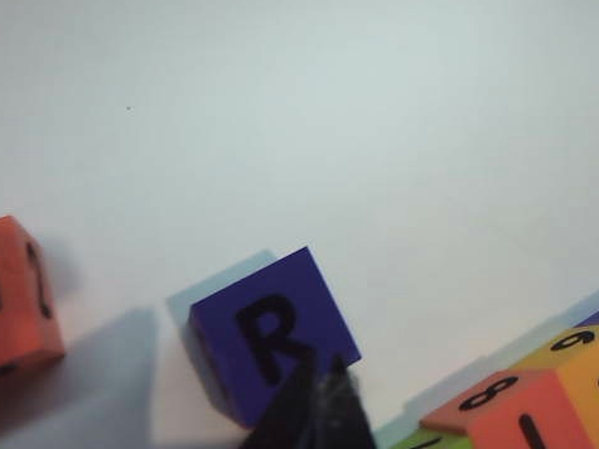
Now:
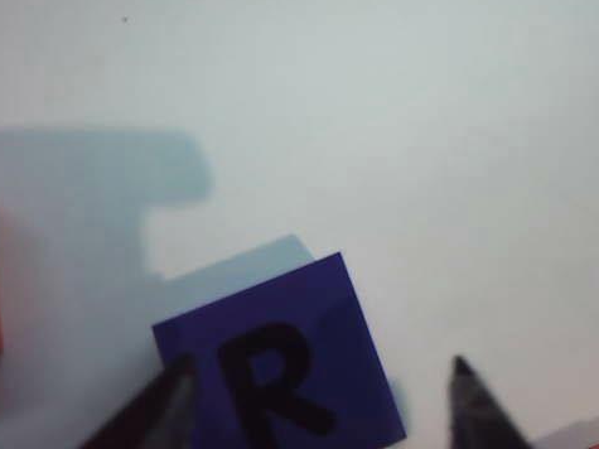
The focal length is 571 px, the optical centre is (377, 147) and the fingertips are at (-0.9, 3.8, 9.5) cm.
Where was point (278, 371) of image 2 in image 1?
[275, 325]
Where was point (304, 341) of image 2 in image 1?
[291, 304]
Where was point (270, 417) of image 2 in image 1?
[274, 354]
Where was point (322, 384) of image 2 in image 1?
[305, 330]
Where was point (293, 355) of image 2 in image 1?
[284, 313]
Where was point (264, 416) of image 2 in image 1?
[270, 354]
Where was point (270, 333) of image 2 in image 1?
[268, 301]
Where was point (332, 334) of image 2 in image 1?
[308, 298]
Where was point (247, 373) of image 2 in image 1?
[256, 328]
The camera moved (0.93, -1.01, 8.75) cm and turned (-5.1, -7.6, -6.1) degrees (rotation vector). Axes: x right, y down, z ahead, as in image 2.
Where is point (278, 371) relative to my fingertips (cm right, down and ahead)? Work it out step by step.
Match in image 1: (275, 325)
Lens distortion: small
With the camera's turn undone = (275, 325) rotated by (5.1, 7.6, 6.1) degrees = (338, 261)
Shift in y = 261 - 371 = -110 px
Pixels from centre = 261 - 147 = 114 px
Depth = (focal length * move down - pixels from centre * move ahead) / shift = (571 * (-1.01) - 114 * 8.75) / (-110) = (-576.71 - 997.5) / (-110) = -1574.21 / (-110) = 14.3 cm
Right of the camera = (x - centre x) * depth / focal length = (278 - 377) * 14.3 / 571 = -2.5 cm
Down from the camera = (y - centre y) * depth / focal length = (371 - 147) * 14.3 / 571 = 5.6 cm
Offset = (right, down, depth) - fingertips = (-2.5, 5.6, 14.3) - (-0.9, 3.8, 9.5) = (-1.6, 1.8, 4.8) cm
Is that point where the fingertips would close? no
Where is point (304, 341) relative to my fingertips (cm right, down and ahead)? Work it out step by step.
Match in image 1: (291, 304)
Lens distortion: small
With the camera's turn undone = (291, 304) rotated by (5.1, 7.6, 6.1) degrees = (355, 243)
Shift in y = 243 - 341 = -98 px
Pixels from centre = 243 - 147 = 96 px
Depth = (focal length * move down - pixels from centre * move ahead) / shift = (571 * (-1.01) - 96 * 8.75) / (-98) = (-576.71 - 840) / (-98) = -1416.71 / (-98) = 14.5 cm
Right of the camera = (x - centre x) * depth / focal length = (304 - 377) * 14.5 / 571 = -1.9 cm
Down from the camera = (y - centre y) * depth / focal length = (341 - 147) * 14.5 / 571 = 4.9 cm
Offset = (right, down, depth) - fingertips = (-1.9, 4.9, 14.5) - (-0.9, 3.8, 9.5) = (-1.0, 1.1, 5.0) cm
Is that point where the fingertips would close? no
